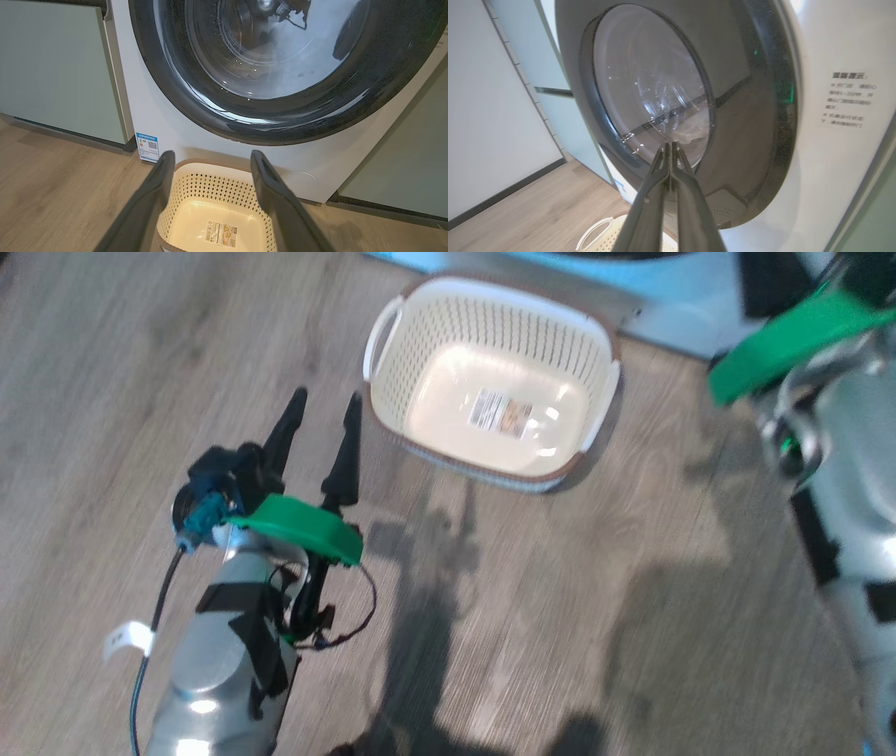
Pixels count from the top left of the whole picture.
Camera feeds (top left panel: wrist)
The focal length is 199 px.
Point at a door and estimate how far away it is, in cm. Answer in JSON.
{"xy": [278, 123], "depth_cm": 40.3}
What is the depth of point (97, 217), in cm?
53.3
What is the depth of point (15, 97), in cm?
61.4
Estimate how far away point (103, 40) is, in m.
0.416
